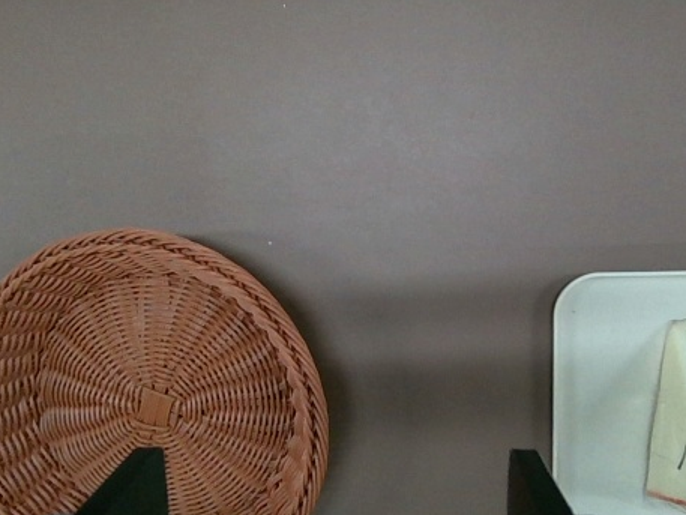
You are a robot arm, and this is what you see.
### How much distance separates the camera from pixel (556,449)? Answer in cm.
Approximately 44.0 centimeters.

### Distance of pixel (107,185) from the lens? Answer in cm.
About 48.7 centimeters.

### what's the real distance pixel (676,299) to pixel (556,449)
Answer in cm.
Best guess: 14.8 centimeters.

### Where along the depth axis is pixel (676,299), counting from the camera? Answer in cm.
Close to 42.3 centimeters.

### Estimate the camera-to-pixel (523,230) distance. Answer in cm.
The depth is 43.8 centimeters.

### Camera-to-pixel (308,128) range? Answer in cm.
Approximately 45.8 centimeters.

